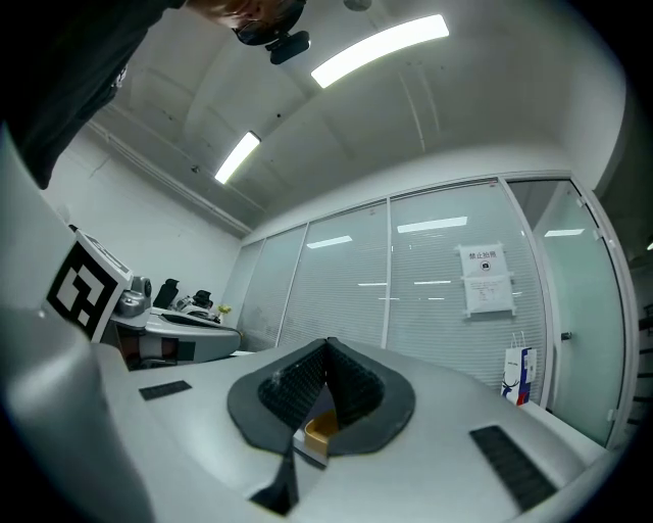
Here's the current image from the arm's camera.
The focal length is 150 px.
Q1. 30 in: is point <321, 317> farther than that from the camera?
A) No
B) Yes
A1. B

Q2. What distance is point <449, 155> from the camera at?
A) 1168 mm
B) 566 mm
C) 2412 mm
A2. A

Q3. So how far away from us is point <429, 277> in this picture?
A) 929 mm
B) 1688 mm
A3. A

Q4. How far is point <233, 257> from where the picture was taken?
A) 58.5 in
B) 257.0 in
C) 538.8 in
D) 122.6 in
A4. D

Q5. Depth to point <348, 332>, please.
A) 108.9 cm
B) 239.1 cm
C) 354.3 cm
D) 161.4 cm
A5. A

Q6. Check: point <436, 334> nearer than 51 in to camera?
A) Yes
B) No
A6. A

